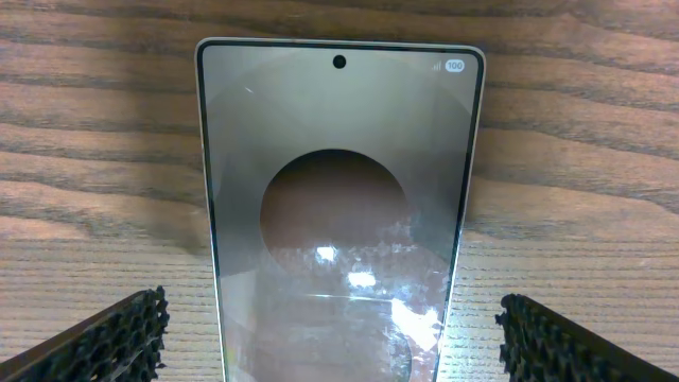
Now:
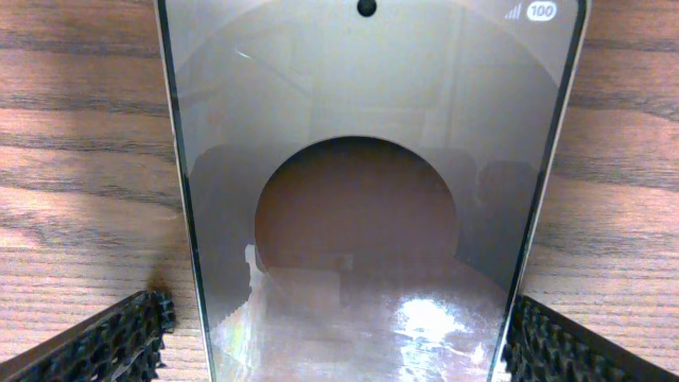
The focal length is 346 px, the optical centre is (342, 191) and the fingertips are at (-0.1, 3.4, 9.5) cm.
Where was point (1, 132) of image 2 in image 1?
[68, 148]
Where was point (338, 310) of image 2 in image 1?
[322, 282]
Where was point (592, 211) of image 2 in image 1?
[512, 205]
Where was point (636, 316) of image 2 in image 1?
[553, 288]
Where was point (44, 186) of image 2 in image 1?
[96, 189]
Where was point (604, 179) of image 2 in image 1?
[518, 181]
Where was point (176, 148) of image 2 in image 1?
[204, 159]
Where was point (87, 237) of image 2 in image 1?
[126, 229]
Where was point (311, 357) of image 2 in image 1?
[302, 322]
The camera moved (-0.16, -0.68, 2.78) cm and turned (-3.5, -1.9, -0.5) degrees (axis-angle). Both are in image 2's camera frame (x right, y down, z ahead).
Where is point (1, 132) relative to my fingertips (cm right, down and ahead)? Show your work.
Match in image 1: (68, 148)
Lens distortion: small
Corrected for the turn = (68, 148) rotated by (3.5, 1.9, 0.5) degrees = (84, 125)
Shift in x = 84 - 1 = 83 px
Pixels from centre = 84 - 342 = -258 px
Depth = (focal length · move right - pixels from centre · move ahead) / shift = (346 · (-0.16) - (-258) · 2.78) / 83 = (-55.36 - (-717.24)) / 83 = 661.88 / 83 = 8.0 cm
Right of the camera = (x - centre x) · depth / focal length = (1 - 342) · 8.0 / 346 = -7.9 cm
Down from the camera = (y - centre y) · depth / focal length = (132 - 191) · 8.0 / 346 = -1.4 cm
From the fingertips = (right, down, depth) - fingertips = (-7.9, -1.4, 8.0) - (-0.1, 3.4, 9.5) = (-7.8, -4.8, -1.5) cm
Between the fingers? no
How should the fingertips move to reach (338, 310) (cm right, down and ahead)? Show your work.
Match in image 1: (322, 282)
Lens distortion: small
Corrected for the turn = (322, 282) rotated by (3.5, 1.9, 0.5) degrees = (333, 259)
Shift in y = 259 - 310 = -51 px
Pixels from centre = 259 - 191 = 68 px
Depth = (focal length · move down - pixels from centre · move ahead) / shift = (346 · (-0.68) - 68 · 2.78) / (-51) = (-235.28 - 189.04) / (-51) = -424.32 / (-51) = 8.3 cm
Right of the camera = (x - centre x) · depth / focal length = (338 - 342) · 8.3 / 346 = -0.1 cm
Down from the camera = (y - centre y) · depth / focal length = (310 - 191) · 8.3 / 346 = 2.9 cm
From the fingertips = (right, down, depth) - fingertips = (-0.1, 2.9, 8.3) - (-0.1, 3.4, 9.5) = (0.0, -0.5, -1.2) cm
Between the fingers? yes
